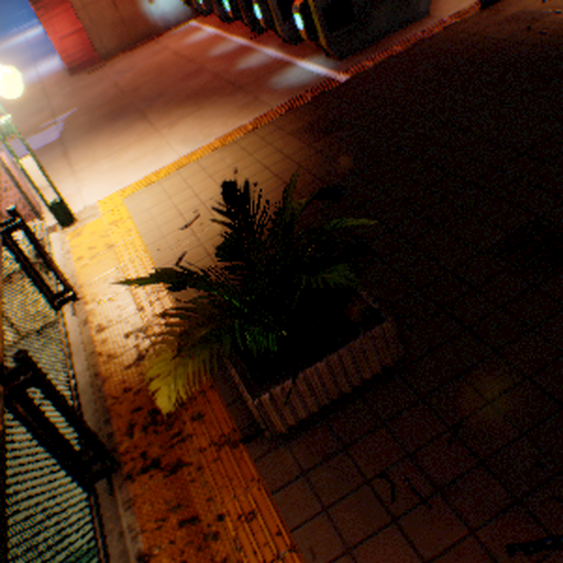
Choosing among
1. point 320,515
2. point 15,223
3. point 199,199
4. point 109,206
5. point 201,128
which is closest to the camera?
point 320,515

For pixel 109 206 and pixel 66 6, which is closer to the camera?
pixel 109 206

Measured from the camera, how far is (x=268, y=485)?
3771mm

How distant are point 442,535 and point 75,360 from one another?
12.4 feet

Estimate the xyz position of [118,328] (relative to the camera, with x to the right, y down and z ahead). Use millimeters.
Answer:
(-1534, 428, 5636)

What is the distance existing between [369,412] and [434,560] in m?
1.03

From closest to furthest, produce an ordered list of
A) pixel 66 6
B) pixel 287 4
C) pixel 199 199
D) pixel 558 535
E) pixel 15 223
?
pixel 558 535 < pixel 15 223 < pixel 199 199 < pixel 287 4 < pixel 66 6

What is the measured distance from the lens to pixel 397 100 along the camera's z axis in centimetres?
738

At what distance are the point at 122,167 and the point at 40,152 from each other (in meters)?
2.99

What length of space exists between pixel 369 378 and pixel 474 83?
4563 mm

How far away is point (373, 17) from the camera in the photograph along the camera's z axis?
354 inches

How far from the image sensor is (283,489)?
3713 millimetres

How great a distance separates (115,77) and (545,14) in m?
9.22

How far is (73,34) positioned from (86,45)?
1.29 feet

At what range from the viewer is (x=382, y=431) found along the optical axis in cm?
378

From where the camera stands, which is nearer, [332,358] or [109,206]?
[332,358]

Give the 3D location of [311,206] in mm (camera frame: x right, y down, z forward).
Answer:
(304, -782, 6138)

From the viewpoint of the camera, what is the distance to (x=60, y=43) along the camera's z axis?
47.9 ft

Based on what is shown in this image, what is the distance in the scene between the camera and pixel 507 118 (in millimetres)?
6132

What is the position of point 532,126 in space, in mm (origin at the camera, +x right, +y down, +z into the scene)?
(2466, -1541, 5865)

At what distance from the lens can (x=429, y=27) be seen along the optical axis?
8.96 meters

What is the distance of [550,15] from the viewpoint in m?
7.74

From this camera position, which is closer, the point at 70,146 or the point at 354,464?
the point at 354,464
